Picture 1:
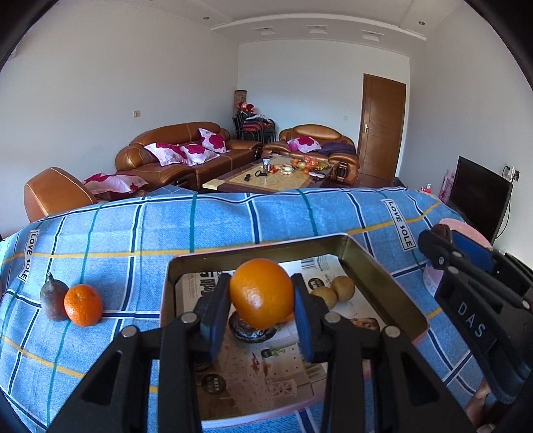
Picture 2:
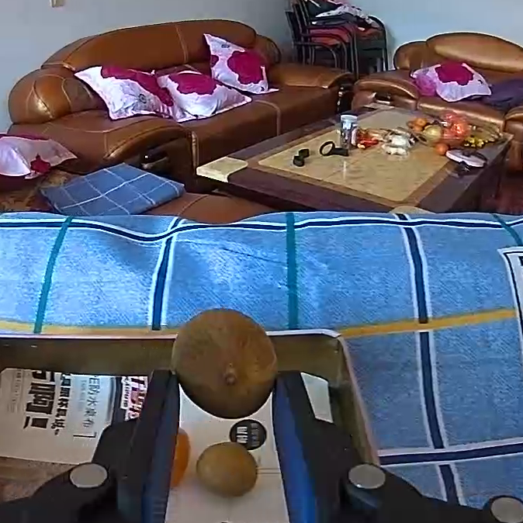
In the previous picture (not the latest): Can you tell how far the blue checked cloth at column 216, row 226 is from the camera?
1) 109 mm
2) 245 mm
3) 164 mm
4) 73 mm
2)
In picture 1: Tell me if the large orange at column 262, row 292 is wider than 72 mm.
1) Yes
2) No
2)
